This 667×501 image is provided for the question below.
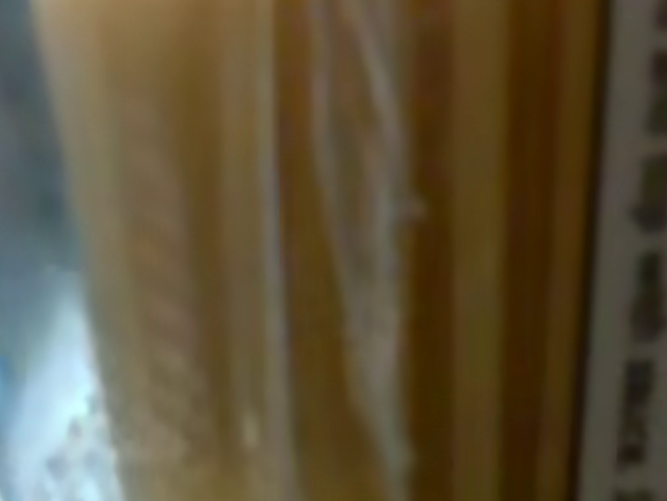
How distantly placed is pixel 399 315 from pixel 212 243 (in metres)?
0.012

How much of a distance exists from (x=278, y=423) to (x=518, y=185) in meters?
0.022

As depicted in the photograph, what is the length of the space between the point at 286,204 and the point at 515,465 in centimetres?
2.2

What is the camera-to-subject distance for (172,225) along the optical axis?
0.053 metres

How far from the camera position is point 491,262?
50mm

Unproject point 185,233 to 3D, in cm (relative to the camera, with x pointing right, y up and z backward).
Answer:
(-0.9, 0.1, -5.3)

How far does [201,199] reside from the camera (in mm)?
52

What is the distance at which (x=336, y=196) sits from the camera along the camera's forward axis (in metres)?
0.050

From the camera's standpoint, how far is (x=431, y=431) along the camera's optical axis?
5.3 centimetres

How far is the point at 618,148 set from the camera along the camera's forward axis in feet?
0.155

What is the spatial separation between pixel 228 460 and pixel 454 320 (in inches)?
0.72

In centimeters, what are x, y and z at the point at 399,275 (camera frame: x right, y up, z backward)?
(0.4, -0.2, -5.1)

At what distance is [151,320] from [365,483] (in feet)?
0.056

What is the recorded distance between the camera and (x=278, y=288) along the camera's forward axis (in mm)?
53

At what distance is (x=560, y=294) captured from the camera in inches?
1.97

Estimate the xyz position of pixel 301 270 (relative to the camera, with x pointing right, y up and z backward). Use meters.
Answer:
(-0.002, -0.001, -0.052)

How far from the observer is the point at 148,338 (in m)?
0.056

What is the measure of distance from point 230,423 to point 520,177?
2.4 centimetres
